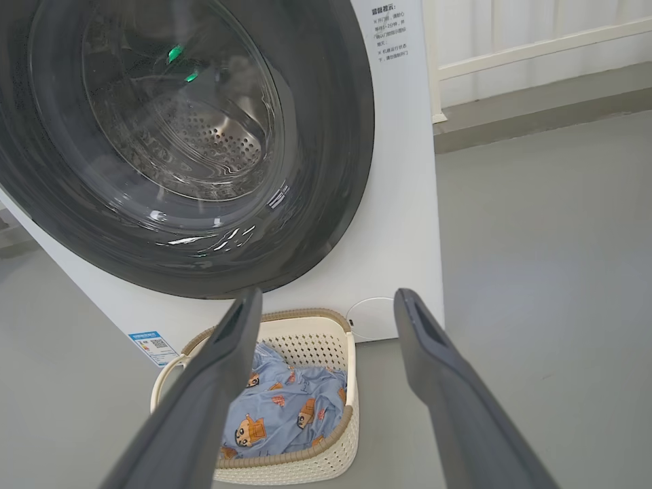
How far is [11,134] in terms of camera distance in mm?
358

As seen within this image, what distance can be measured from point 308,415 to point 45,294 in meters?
1.112

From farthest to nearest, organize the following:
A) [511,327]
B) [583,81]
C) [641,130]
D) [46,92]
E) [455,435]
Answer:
[583,81] > [641,130] > [511,327] > [46,92] > [455,435]

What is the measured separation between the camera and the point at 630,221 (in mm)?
668

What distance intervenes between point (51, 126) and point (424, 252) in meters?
0.486

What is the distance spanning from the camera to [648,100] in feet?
3.207

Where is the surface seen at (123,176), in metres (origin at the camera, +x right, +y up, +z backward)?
(-0.284, 0.095, -0.457)

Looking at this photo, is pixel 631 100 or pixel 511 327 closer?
pixel 511 327

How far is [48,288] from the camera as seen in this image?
1120 mm

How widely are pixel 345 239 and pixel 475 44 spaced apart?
0.984 meters

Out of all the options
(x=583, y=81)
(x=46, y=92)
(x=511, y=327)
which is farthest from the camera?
(x=583, y=81)

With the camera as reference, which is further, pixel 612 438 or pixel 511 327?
pixel 511 327

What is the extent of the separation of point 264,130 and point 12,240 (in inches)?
65.83

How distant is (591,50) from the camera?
1.120 metres

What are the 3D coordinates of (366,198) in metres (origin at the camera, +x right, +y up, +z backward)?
(0.048, 0.055, -0.410)

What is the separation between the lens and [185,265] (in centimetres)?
44.2

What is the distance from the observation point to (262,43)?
301 millimetres

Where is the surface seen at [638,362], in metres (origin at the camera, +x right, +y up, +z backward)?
(0.431, -0.163, -0.462)

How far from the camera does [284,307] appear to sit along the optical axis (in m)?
0.538

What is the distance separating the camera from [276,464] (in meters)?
0.353

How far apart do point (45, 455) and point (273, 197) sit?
66.8cm

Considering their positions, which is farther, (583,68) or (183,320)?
(583,68)

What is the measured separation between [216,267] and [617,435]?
539mm
